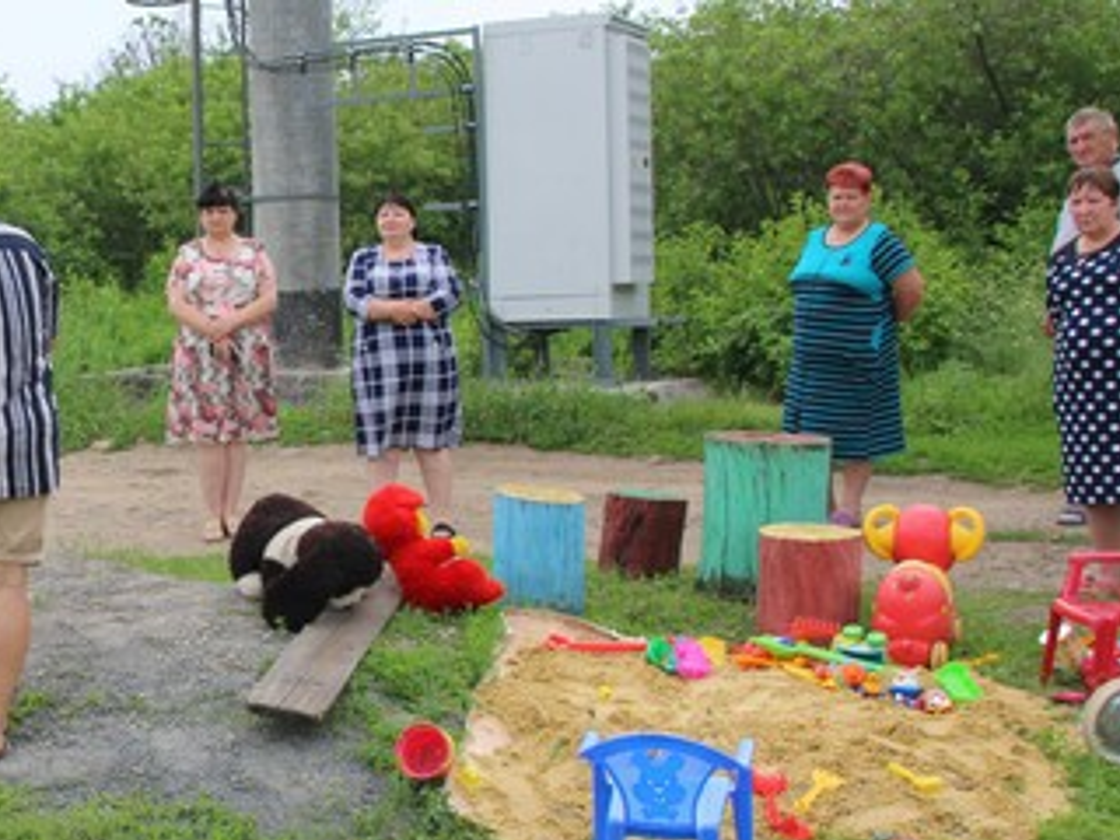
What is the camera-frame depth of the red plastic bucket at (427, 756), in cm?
506.6
